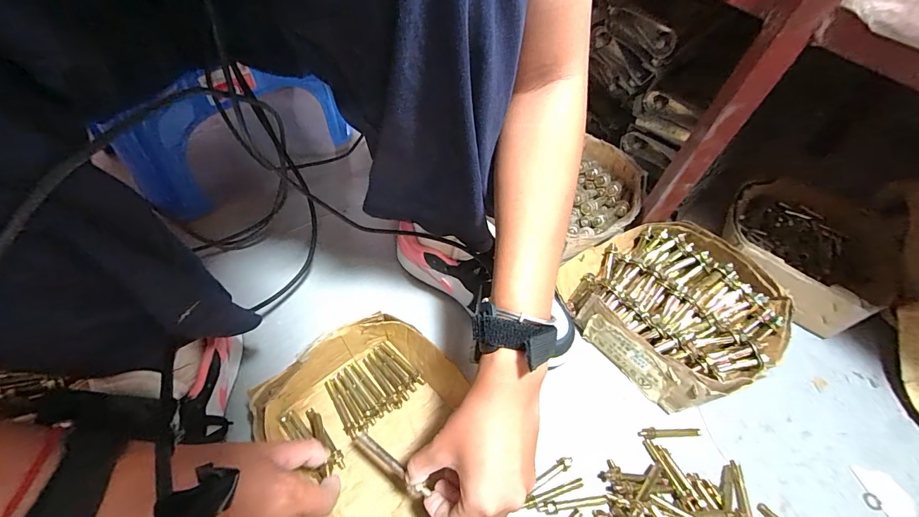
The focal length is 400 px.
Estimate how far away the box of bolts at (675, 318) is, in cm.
48.3
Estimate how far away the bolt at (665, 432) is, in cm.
42.4
